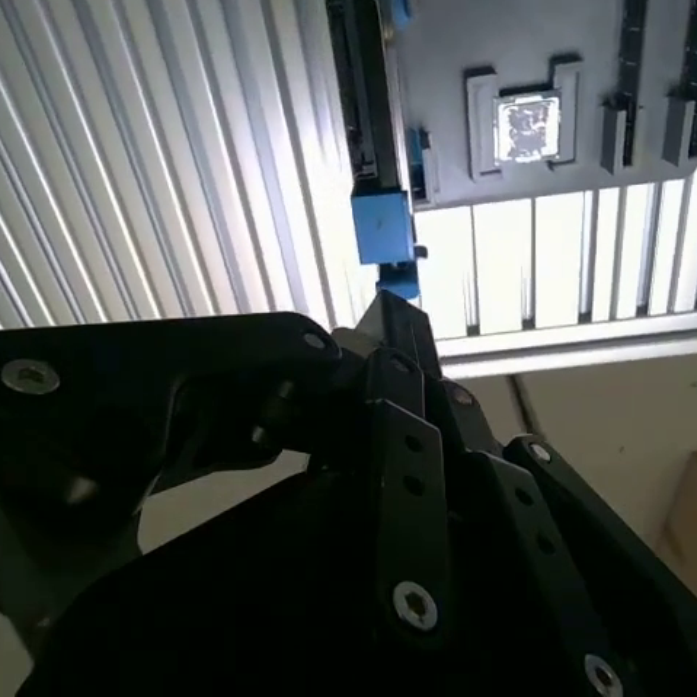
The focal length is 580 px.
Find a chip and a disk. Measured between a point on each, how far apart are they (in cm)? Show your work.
Chip: pixel (527, 127), depth ≈ 31.8 cm
Disk: pixel (384, 227), depth ≈ 20.7 cm
Difference across the image ≈ 11.3 cm
Depth difference = 31.8 − 20.7 = 11.1 cm
Straight-line distance = √(difference across the image² + depth difference²) = √(11.3² + 11.1²) = 15.8 cm
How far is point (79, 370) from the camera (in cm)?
7.8
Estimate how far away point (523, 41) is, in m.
0.306
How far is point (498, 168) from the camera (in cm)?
33.5
